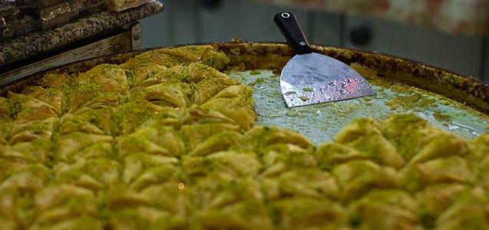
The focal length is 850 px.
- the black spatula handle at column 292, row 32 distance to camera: 1240 millimetres
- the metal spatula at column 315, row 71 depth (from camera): 1163 millimetres
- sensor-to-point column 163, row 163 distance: 922 millimetres
